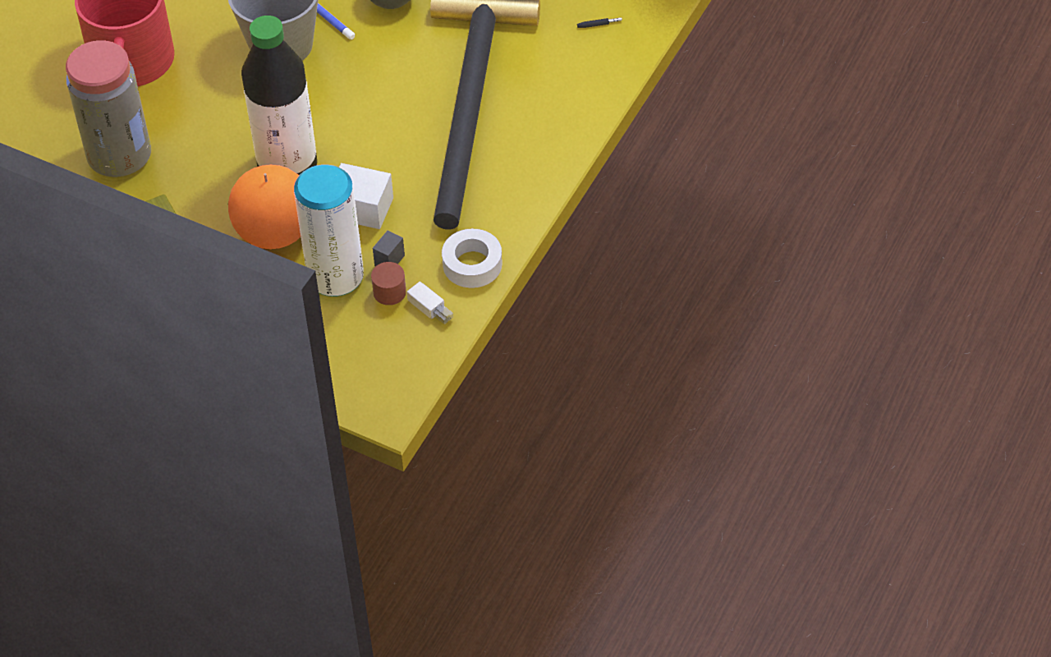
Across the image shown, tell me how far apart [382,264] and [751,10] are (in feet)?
4.060

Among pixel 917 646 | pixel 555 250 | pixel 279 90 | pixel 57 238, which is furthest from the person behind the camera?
pixel 555 250

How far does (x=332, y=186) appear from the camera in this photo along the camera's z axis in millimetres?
2039

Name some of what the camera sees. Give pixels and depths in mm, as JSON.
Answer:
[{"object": "hammer", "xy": [471, 89], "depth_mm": 2255}, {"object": "mug", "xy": [136, 35], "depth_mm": 2248}]

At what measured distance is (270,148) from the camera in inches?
85.66

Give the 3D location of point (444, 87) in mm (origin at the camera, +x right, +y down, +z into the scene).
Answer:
(-81, -242, 2292)

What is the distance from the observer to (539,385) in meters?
2.824

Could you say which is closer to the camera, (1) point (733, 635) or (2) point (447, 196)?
(2) point (447, 196)

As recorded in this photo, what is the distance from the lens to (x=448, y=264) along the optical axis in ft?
6.990

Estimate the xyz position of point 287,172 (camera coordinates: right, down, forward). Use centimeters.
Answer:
(-22.3, -14.6, 213.8)

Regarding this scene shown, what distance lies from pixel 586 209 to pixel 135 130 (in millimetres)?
925

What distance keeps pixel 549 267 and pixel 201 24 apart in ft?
2.387

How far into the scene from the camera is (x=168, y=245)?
1.703 meters

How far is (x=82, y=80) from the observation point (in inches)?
83.64

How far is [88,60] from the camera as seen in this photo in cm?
214.0

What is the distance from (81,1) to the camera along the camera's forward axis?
7.463 feet

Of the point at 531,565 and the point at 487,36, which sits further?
the point at 531,565

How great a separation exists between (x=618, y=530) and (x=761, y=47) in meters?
0.815
